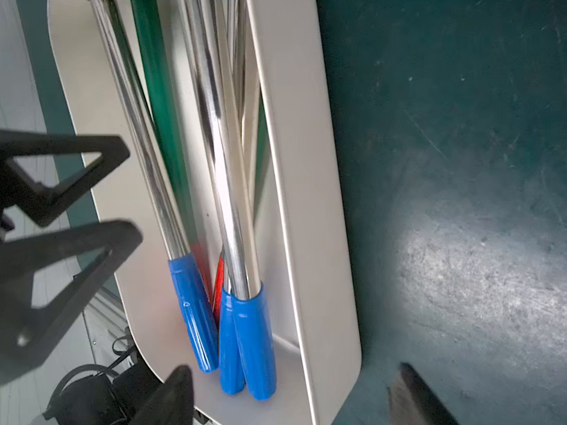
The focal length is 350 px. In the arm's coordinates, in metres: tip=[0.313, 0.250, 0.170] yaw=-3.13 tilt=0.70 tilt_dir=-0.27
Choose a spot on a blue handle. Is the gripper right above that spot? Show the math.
Blue handle: at (188, 283)
Going straight down, the gripper lands at: (450, 218)
Gap right in the picture: about -0.207 m
Gap up in the picture: about -0.097 m
Picture right, in the arm's axes = (cos(yaw), sin(yaw)) = (cos(-3.13), sin(-3.13)) = (-1.000, -0.012)
Picture up, in the arm's axes = (-sin(yaw), cos(yaw)) = (0.012, -1.000)
Move = gap right * picture right + gap up * picture up = -0.207 * (-1.000, -0.012) + (-0.097) * (0.012, -1.000) = (0.206, 0.099) m
New position = tip + move = (0.313, 0.250) + (0.206, 0.099) = (0.519, 0.349) m
Distance to move = sqrt(0.206^2 + 0.099^2) = 0.229 m
Lined up (within 0.02 m)? 0.229 >= 0.02, so no
